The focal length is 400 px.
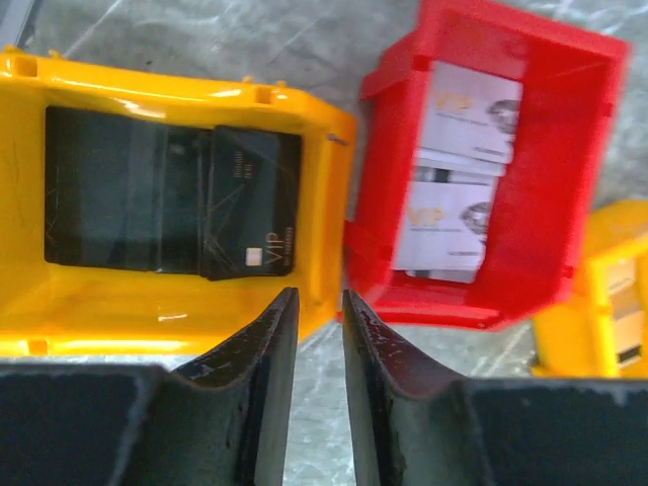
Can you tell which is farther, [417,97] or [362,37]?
[362,37]

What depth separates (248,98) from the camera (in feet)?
0.550

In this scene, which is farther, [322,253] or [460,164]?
[460,164]

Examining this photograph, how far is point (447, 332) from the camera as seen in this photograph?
30.4cm

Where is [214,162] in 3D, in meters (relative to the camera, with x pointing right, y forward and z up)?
(-0.062, 0.227, 0.048)

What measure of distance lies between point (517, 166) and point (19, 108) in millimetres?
285

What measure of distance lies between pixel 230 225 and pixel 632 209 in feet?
0.945

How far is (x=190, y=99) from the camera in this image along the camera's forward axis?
0.163m

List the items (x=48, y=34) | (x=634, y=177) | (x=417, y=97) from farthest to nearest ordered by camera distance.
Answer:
(x=634, y=177), (x=48, y=34), (x=417, y=97)

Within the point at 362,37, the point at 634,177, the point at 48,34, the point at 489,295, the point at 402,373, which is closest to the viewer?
the point at 402,373

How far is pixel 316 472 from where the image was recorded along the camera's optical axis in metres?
0.303

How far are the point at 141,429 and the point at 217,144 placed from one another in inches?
8.30

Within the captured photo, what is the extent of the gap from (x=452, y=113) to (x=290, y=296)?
183 mm

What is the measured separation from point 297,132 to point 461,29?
101mm

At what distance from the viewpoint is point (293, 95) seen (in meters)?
0.174

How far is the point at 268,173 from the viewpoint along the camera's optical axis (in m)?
0.237

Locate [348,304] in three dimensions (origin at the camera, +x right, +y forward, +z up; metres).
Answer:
(0.009, 0.133, -0.020)

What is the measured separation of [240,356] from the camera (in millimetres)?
82

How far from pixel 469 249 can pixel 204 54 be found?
21.2 centimetres

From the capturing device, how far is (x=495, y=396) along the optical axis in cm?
3.5

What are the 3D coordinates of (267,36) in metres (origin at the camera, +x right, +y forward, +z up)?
(-0.033, 0.234, 0.124)

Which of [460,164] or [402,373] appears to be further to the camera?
[460,164]

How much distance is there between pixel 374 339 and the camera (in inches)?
3.88
